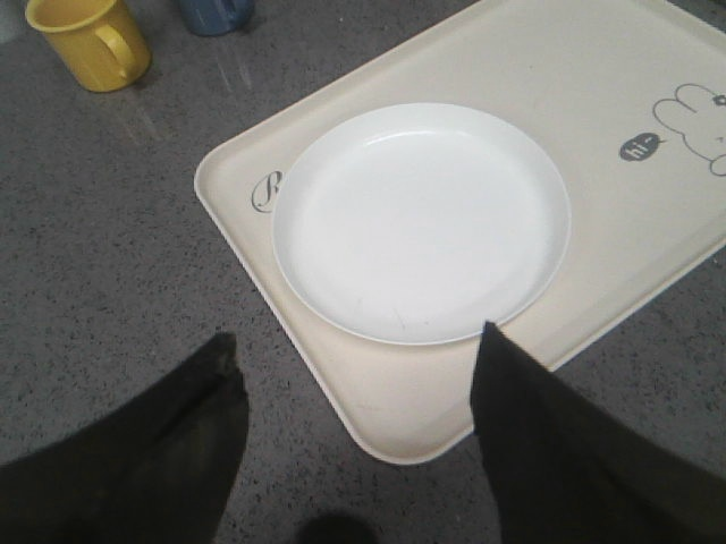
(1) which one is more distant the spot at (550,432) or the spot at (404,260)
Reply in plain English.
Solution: Of the spot at (550,432) and the spot at (404,260), the one farther from the camera is the spot at (404,260).
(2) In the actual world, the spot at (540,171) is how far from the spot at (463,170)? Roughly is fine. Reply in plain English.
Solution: Going straight from the spot at (540,171) to the spot at (463,170) covers 5 cm.
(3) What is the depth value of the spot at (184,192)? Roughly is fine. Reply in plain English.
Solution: The camera depth at the spot at (184,192) is 41 cm.
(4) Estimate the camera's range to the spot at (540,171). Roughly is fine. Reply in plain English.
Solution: The distance from the camera to the spot at (540,171) is 35 cm.
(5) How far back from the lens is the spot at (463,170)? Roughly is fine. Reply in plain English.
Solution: The spot at (463,170) has a depth from the camera of 38 cm.
